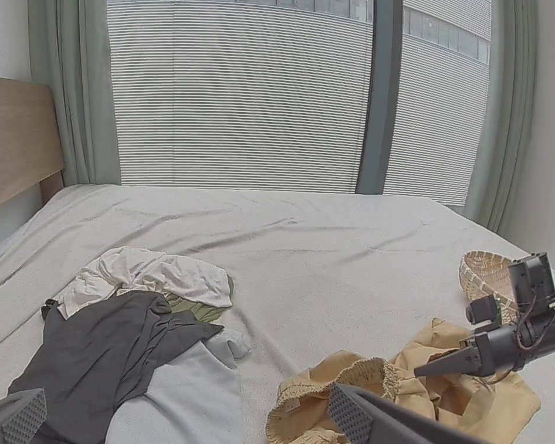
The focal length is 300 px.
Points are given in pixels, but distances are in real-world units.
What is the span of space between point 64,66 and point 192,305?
46.17 inches

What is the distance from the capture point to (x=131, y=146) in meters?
1.327

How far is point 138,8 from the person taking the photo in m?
1.153

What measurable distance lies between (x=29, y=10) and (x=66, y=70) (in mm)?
346

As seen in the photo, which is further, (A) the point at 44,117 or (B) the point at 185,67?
(B) the point at 185,67

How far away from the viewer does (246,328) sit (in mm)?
521

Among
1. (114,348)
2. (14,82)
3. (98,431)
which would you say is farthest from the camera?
(14,82)

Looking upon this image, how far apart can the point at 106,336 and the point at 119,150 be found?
1.191 metres

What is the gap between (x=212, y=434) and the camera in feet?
1.013

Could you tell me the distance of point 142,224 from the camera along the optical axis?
85.5cm

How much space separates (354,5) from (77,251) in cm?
175.6

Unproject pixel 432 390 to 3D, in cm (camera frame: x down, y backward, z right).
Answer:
(21.4, -37.2, 21.9)

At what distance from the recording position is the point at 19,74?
84.5 centimetres

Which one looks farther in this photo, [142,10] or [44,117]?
[142,10]

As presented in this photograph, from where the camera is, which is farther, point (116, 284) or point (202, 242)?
point (202, 242)

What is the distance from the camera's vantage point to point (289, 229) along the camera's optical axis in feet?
3.228

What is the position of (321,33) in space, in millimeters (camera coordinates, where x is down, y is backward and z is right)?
(-954, -1471, 269)

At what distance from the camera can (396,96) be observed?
156.0 cm

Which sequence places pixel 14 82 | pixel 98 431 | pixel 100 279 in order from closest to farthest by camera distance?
pixel 98 431 < pixel 100 279 < pixel 14 82

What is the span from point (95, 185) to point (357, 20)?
158.6 cm

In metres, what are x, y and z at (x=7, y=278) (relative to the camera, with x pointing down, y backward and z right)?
(0.122, -0.477, -0.572)

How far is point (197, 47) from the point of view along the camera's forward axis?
1.305 metres

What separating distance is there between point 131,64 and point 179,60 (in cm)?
22.6
